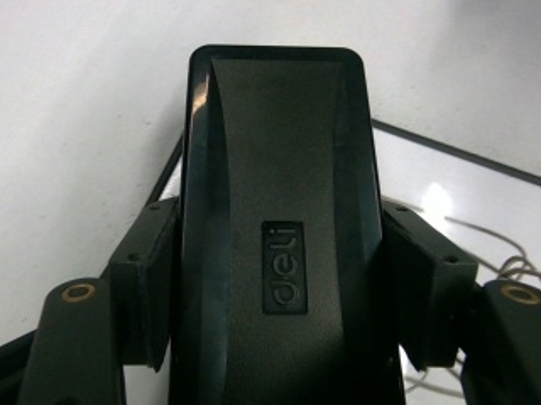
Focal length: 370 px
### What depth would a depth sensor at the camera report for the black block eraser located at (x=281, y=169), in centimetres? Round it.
It's roughly 9 cm from the lens.

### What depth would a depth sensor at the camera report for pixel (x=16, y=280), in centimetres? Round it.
It's roughly 12 cm from the lens.

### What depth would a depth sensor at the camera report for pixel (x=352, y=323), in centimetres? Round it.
It's roughly 8 cm from the lens.

